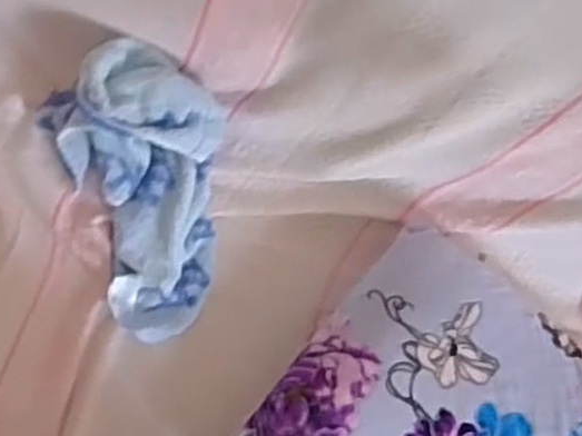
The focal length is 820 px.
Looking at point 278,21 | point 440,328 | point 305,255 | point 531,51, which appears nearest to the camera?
point 531,51

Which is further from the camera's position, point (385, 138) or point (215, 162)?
point (215, 162)

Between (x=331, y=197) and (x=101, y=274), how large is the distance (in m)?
0.26

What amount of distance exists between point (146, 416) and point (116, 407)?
0.03 meters

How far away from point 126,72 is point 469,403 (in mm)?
465

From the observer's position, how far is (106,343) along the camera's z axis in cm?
84.3

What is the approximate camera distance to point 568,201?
2.621ft

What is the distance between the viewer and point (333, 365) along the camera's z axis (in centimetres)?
80.0

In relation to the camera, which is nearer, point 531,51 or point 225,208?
point 531,51

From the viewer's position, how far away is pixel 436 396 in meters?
0.80

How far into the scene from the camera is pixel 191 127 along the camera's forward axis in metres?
0.81

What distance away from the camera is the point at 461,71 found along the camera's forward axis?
685 millimetres

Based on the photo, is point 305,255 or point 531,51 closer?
point 531,51

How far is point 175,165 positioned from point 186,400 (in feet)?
0.81

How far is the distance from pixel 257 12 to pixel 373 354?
339 millimetres

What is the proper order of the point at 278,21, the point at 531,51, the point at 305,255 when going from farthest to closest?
the point at 305,255 → the point at 278,21 → the point at 531,51

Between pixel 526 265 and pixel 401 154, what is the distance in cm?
23.5

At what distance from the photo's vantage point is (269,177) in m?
0.88

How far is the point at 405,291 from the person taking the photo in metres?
0.82

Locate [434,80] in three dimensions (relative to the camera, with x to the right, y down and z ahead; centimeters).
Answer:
(12.3, -11.8, 70.3)

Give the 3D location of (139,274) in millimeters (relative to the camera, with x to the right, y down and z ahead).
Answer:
(-156, 58, 846)

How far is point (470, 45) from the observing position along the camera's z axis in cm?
65.4

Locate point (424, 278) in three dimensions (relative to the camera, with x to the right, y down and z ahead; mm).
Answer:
(134, 61, 825)
